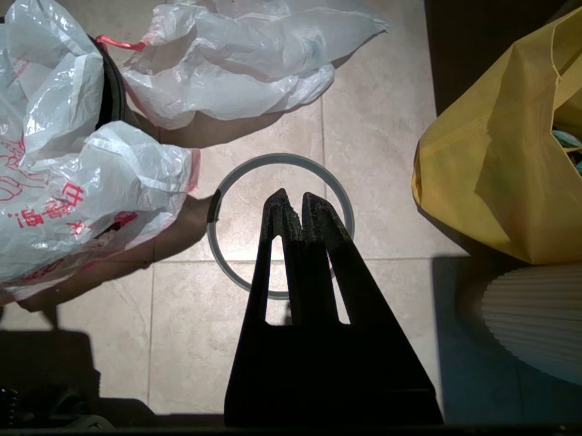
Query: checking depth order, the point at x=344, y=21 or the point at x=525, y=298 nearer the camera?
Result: the point at x=525, y=298
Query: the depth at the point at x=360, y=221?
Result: 64.0 cm
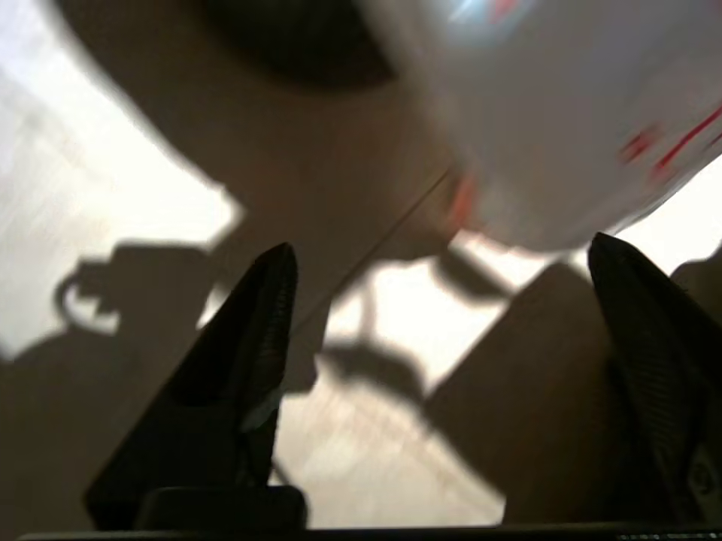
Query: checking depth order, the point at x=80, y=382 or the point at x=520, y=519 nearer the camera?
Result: the point at x=80, y=382
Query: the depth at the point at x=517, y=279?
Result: 39.0 cm
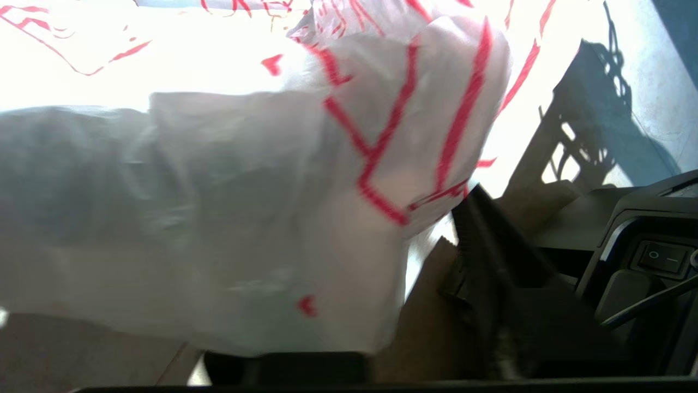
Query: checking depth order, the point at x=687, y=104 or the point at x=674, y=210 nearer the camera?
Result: the point at x=674, y=210
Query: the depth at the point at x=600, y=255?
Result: 28.4 cm
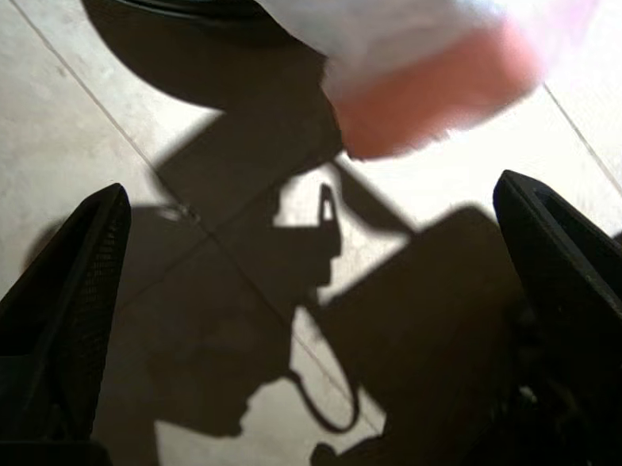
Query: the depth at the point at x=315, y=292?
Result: 47.1 cm
